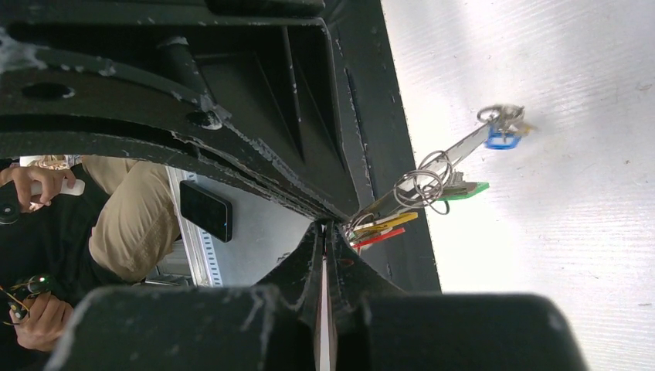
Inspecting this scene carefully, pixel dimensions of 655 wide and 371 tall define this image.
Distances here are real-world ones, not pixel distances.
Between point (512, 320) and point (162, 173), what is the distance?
2.652 feet

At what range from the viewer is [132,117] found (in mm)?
84

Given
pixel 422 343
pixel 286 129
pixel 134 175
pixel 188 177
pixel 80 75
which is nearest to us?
pixel 422 343

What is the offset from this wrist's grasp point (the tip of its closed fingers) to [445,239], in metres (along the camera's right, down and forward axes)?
(0.128, 0.037, 0.212)

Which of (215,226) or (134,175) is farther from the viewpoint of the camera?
(134,175)

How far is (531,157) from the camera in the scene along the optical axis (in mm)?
297

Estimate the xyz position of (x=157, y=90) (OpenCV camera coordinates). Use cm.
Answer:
(-3.9, -2.2, 7.6)

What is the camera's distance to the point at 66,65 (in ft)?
0.200

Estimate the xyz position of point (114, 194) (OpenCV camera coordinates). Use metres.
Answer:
(-0.514, 0.015, 0.797)

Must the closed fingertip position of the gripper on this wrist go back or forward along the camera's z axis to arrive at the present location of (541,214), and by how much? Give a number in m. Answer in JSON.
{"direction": "forward", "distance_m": 0.151}

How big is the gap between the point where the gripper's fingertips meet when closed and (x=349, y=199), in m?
0.017

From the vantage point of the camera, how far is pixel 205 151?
0.361ft

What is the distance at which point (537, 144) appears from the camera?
29.3 centimetres

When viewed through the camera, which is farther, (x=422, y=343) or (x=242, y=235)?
(x=242, y=235)

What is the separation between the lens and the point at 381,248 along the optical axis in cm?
41.3

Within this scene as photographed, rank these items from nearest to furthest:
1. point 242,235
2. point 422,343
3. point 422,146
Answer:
1. point 422,343
2. point 422,146
3. point 242,235

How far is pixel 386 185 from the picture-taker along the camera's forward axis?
0.394 meters

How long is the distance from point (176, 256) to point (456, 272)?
28.55 inches

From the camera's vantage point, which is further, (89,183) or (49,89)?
(89,183)

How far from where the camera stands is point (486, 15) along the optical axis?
11.76 inches

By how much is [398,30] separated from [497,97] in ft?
0.408

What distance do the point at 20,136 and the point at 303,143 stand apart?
8.0cm

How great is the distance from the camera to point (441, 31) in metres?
0.325

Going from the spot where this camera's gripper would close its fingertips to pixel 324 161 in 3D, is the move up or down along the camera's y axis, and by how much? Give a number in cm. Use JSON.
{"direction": "up", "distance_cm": 2.8}

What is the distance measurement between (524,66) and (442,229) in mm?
174

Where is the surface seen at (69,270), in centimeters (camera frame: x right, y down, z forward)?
(-65.2, 20.6, 83.3)

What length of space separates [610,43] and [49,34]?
1.108 feet
